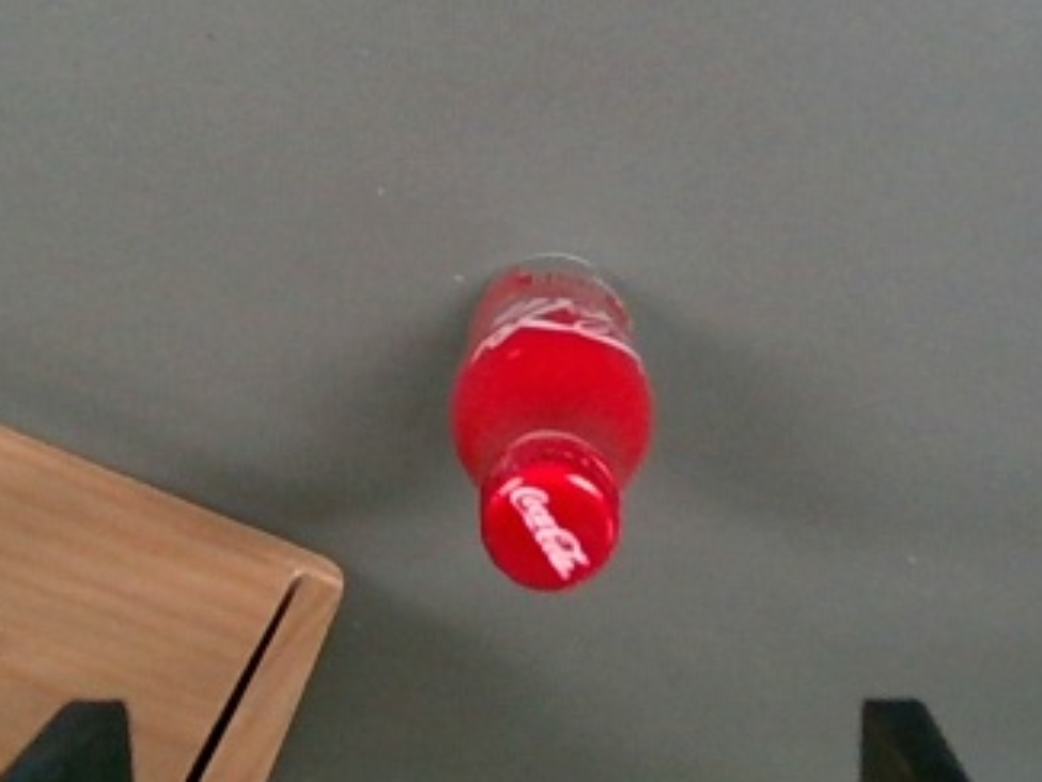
open gripper how much for the red cap at <549, 498>, in m?
=> 0.027
Range to the red cap at <549, 498>, in m?
=> 0.244
What is the depth value of the bottle at <549, 395>, in m?
=> 0.292
